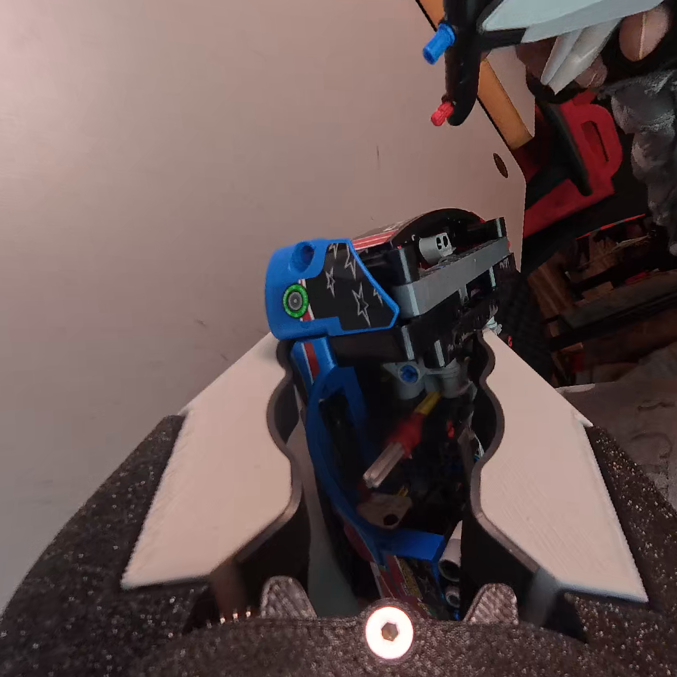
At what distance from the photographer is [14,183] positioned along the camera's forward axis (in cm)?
15.6

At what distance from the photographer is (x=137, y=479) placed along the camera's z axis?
0.263 ft

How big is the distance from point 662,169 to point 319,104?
0.874ft

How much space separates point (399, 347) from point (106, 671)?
76 mm

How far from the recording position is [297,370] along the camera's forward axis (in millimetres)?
118

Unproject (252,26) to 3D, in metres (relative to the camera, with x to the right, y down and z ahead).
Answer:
(-0.050, -0.192, 0.279)

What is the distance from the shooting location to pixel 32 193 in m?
0.158

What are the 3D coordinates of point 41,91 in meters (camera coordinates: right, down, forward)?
(-0.108, -0.090, 0.174)

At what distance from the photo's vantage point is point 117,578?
63 mm

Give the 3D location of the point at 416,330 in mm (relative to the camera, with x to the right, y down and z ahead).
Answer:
(20, -2, 101)

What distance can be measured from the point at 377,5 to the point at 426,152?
0.168 m

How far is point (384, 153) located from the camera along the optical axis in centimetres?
33.6

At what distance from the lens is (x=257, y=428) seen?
90 millimetres

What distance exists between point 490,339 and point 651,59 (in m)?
0.132

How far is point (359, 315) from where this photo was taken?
0.330ft

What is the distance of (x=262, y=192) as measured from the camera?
9.08 inches

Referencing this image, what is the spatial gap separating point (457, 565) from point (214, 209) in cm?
18.3
